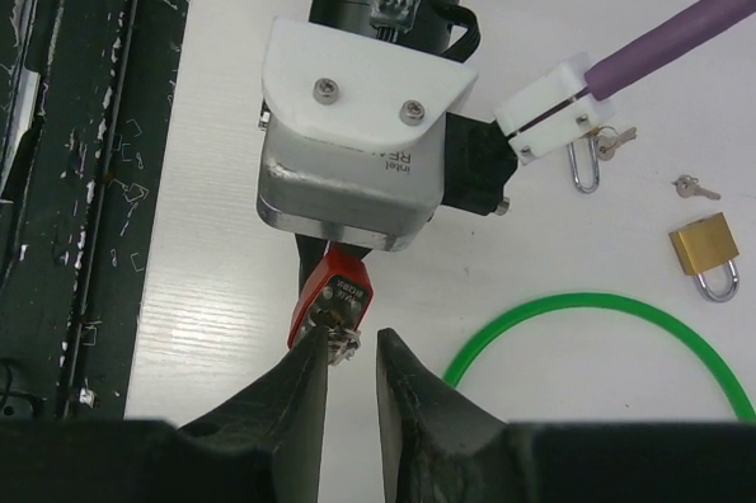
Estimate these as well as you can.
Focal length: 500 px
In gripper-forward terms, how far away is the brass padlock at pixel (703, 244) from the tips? The brass padlock at pixel (703, 244) is 20.4cm ahead.
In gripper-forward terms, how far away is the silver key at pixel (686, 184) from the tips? The silver key at pixel (686, 184) is 25.5cm ahead.
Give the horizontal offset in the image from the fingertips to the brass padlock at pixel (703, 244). Looks like 29.0cm right.
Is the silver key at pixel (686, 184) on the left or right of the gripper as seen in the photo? right
